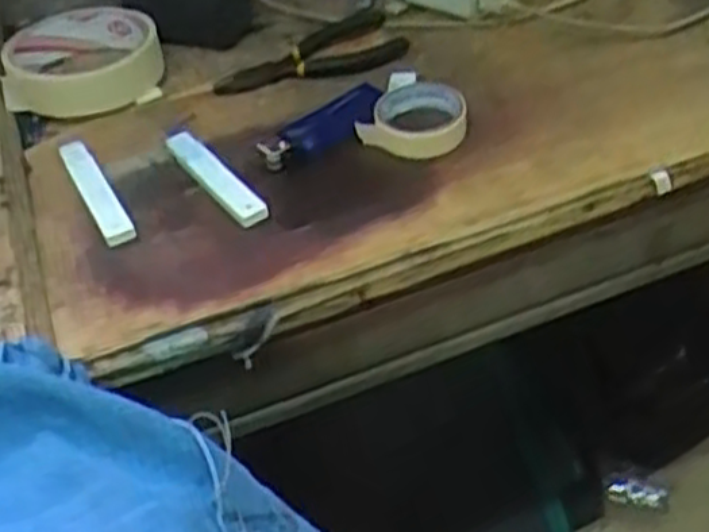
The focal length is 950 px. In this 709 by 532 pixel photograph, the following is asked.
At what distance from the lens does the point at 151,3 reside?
606 millimetres

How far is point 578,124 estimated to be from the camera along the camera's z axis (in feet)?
1.658

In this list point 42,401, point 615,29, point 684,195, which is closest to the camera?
point 42,401

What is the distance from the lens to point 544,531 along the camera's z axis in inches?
40.72

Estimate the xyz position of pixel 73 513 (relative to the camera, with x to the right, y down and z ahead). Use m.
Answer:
(-0.096, 0.084, 0.327)

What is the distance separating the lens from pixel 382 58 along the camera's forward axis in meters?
0.568

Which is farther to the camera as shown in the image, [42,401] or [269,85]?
[269,85]

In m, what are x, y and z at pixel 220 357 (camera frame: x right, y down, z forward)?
(-0.061, 0.042, 0.437)

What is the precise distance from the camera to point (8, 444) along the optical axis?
35.3 centimetres

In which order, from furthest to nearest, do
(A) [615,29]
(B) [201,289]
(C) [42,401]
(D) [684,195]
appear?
(A) [615,29], (D) [684,195], (B) [201,289], (C) [42,401]

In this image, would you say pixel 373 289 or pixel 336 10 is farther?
pixel 336 10

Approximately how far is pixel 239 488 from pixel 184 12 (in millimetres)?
348

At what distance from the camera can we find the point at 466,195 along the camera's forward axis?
1.548 feet

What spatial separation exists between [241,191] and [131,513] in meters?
0.197

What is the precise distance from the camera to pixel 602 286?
53.2 centimetres

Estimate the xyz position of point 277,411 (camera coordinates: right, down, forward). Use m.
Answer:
(-0.040, 0.076, 0.495)

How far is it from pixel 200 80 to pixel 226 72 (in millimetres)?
17

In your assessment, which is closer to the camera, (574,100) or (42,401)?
(42,401)

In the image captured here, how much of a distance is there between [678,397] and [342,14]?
79.0 centimetres

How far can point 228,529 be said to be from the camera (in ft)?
1.119

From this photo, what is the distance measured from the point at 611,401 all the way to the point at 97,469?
3.112 feet

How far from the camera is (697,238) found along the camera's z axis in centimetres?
53.2

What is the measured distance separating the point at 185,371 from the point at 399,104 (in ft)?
0.621
